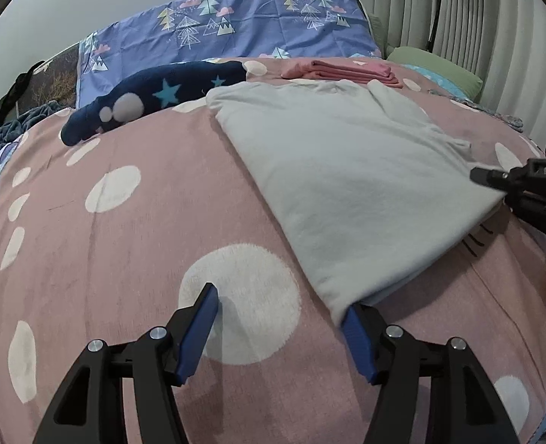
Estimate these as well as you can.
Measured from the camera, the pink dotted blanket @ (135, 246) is 5.6 in away.
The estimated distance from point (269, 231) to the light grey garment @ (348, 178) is 2.4 in.
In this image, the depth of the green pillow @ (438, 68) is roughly 26.7 in.
